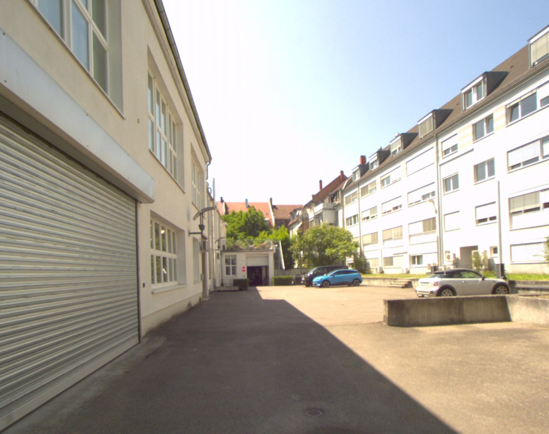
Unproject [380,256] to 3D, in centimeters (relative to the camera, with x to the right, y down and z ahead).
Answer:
(1233, 480, 3961)

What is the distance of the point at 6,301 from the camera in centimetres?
335

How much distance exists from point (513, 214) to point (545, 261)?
3.71 meters

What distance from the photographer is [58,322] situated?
415cm

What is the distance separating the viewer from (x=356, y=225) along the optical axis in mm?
46218

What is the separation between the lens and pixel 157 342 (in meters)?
7.55

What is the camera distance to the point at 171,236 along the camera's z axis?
1253cm

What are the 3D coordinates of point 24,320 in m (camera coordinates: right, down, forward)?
(-2.84, 1.17, 3.65)

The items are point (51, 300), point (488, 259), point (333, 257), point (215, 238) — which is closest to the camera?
point (51, 300)

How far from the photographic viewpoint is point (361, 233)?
44.6m

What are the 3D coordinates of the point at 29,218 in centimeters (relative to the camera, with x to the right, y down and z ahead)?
(-287, 4, 395)

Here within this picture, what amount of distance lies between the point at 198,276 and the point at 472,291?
12219 millimetres

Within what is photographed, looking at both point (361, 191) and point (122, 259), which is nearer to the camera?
point (122, 259)

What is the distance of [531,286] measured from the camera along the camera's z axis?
14.8m

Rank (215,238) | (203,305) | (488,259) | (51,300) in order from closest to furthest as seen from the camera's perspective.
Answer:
(51,300)
(203,305)
(488,259)
(215,238)

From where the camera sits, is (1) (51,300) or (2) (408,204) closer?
(1) (51,300)

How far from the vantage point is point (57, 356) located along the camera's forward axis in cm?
413

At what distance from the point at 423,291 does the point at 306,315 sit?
234 inches

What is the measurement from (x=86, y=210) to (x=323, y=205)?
161 feet

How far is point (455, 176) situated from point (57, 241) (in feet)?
105

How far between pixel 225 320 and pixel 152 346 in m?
3.63

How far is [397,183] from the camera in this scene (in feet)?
120

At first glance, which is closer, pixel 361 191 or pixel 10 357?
pixel 10 357
